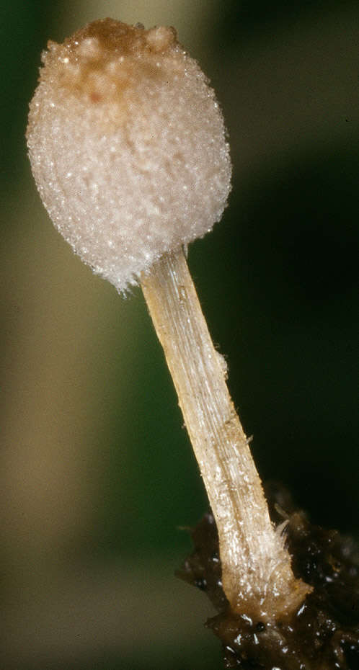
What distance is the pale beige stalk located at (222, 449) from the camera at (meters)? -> 0.031 m
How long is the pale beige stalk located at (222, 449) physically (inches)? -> 0.4 in
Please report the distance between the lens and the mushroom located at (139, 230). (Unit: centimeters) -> 2.8 cm
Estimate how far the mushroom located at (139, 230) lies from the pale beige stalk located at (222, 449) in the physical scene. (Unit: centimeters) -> 0.7 cm
